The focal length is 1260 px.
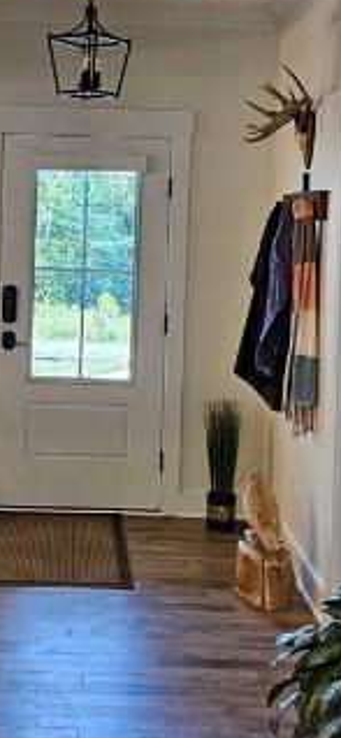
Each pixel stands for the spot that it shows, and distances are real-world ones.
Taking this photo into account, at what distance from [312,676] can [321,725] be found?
0.41 ft

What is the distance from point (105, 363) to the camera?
639 centimetres

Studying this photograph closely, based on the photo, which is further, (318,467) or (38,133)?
(38,133)

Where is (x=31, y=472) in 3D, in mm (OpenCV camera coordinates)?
(-705, 518, 6426)

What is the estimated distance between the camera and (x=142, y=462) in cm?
646

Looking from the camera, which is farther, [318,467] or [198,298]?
[198,298]

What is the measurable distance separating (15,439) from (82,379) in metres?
0.46

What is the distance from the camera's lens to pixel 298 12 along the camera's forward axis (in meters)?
5.68

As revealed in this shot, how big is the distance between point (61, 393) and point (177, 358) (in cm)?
61

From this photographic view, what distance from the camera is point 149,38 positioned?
6212mm

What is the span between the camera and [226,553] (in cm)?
583

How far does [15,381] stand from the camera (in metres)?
6.36

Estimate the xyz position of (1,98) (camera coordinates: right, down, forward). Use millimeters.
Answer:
(-846, -1353, 6211)

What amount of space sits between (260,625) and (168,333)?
201 cm

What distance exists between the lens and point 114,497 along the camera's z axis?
6471 millimetres

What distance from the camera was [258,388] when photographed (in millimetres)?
5557

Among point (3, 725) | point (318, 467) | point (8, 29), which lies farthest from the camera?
point (8, 29)

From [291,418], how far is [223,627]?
99cm

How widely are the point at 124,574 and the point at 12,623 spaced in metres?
0.82

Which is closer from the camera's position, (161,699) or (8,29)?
(161,699)

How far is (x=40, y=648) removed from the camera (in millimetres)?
4381

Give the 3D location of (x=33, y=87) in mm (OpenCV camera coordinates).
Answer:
(-683, -1411, 6216)

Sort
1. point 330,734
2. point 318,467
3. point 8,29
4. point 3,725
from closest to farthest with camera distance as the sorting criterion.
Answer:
point 330,734 → point 3,725 → point 318,467 → point 8,29
